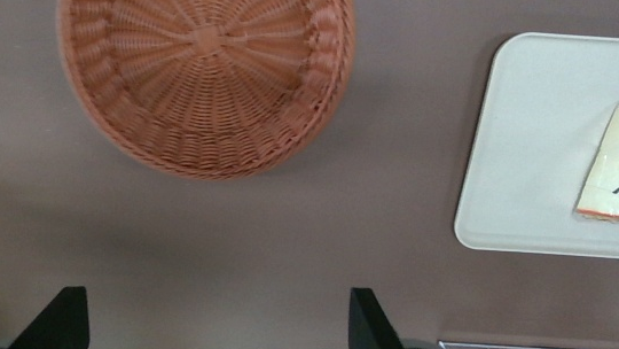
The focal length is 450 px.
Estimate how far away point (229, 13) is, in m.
0.47
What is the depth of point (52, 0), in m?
0.48
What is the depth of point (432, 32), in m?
0.48
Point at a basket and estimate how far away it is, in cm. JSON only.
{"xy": [208, 14], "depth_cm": 47.3}
